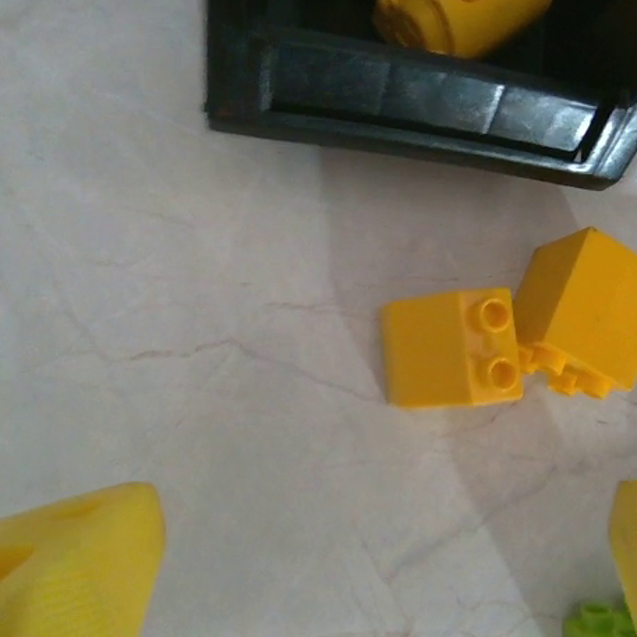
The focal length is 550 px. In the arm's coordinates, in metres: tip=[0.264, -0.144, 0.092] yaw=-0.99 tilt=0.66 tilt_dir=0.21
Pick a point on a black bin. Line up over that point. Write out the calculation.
Black bin: at (403, 101)
Going straight down, the gripper lands at: (317, 460)
Offset right in the image ≈ 0.016 m
Offset up in the image ≈ 0.095 m
Image right, in the arm's axes = (cos(yaw), sin(yaw)) = (cos(-0.99), sin(-0.99)) = (0.549, -0.836)
Image up, in the arm's axes = (-sin(yaw), cos(yaw)) = (0.836, 0.549)
Move = offset right * image right + offset up * image up = 0.016 * (0.549, -0.836) + 0.095 * (0.836, 0.549) = (0.088, 0.039) m
New position = tip + move = (0.264, -0.144) + (0.088, 0.039) = (0.352, -0.105) m
Distance to move = sqrt(0.088^2 + 0.039^2) = 0.096 m
Lined up before the move (within 0.02 m)? 0.096 >= 0.02, so no
